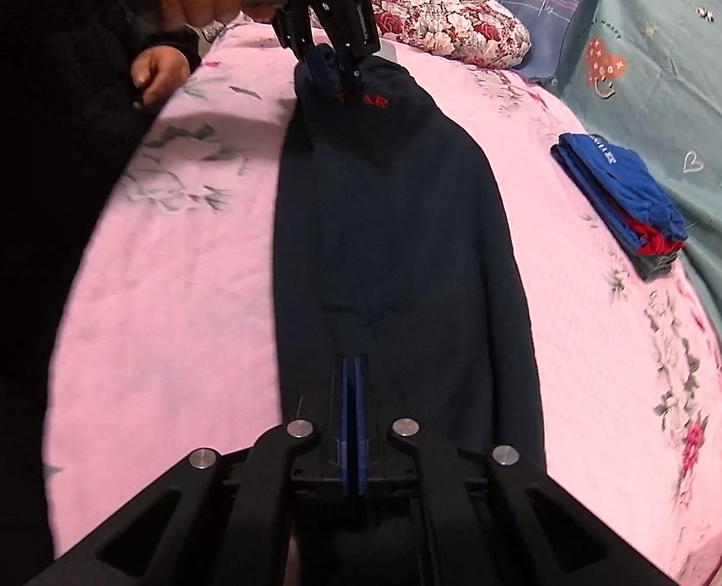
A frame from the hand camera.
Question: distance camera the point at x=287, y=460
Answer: I'd estimate 6.8 centimetres.

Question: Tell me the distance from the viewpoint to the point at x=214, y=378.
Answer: Its depth is about 13.1 centimetres.

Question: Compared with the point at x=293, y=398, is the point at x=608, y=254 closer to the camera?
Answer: nope

